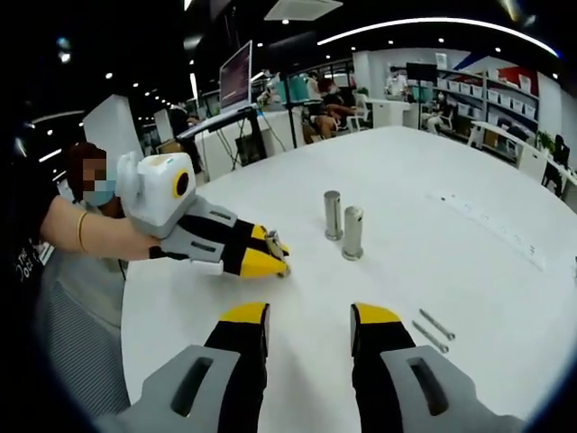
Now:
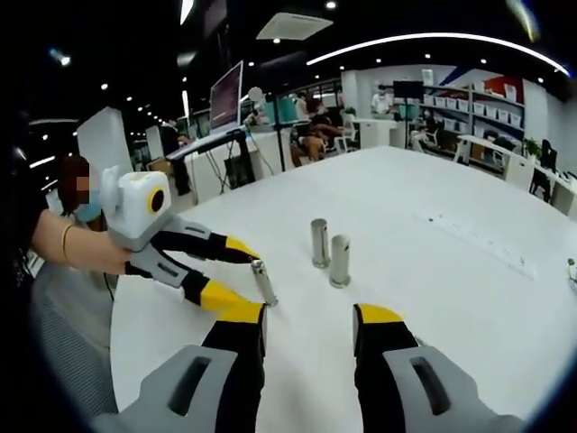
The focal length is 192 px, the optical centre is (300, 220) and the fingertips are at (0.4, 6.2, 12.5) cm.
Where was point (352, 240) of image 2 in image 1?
[365, 213]
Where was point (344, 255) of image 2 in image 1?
[357, 227]
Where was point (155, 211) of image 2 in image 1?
[180, 195]
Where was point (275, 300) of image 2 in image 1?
[288, 270]
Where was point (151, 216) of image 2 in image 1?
[176, 200]
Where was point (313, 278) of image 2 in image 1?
[326, 250]
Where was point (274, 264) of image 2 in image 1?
[287, 236]
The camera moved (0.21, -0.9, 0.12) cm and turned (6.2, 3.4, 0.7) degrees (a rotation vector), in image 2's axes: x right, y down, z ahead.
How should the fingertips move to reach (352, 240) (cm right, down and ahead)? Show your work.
In image 1: (365, 213)
Lens distortion: small
With the camera's turn undone = (365, 213) rotated by (-6.2, -3.4, -0.7) degrees = (353, 233)
Shift in y = 233 - 240 = -7 px, too small to triangulate
Depth ≈ 29.0 cm
Right of the camera ≈ 8.1 cm
Down from the camera ≈ 3.1 cm
From the fingertips = (right, down, depth) - fingertips = (8.1, 3.1, 29.0) - (0.4, 6.2, 12.5) = (7.7, -3.1, 16.5) cm
Between the fingers? no
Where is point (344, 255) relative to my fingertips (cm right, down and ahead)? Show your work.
In image 1: (357, 227)
Lens distortion: small
With the camera's turn undone = (357, 227) rotated by (-6.2, -3.4, -0.7) degrees = (345, 247)
Shift in y = 247 - 255 = -8 px, too small to triangulate
Depth ≈ 19.3 cm
Right of the camera = (x - centre x) · depth / focal length = (344 - 300) · 19.3 / 192 = 4.4 cm
Down from the camera = (y - centre y) · depth / focal length = (255 - 220) · 19.3 / 192 = 3.5 cm
From the fingertips = (right, down, depth) - fingertips = (4.4, 3.5, 19.3) - (0.4, 6.2, 12.5) = (4.0, -2.7, 6.8) cm
Between the fingers? no
